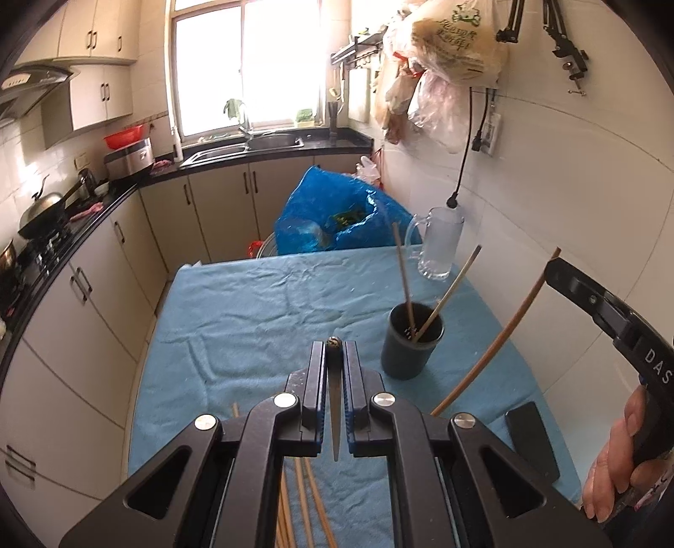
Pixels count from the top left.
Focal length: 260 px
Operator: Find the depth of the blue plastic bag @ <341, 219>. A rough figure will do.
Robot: 92cm
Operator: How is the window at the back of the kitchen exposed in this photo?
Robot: It is overexposed.
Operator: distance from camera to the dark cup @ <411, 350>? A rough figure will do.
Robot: 33cm
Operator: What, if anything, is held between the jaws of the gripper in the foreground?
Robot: The gripper appears to be holding a thin, stick-like object upright between its jaws.
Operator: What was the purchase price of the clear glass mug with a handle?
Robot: The price of the mug cannot be determined from the photo.
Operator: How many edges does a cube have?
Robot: A cube has twelve edges.
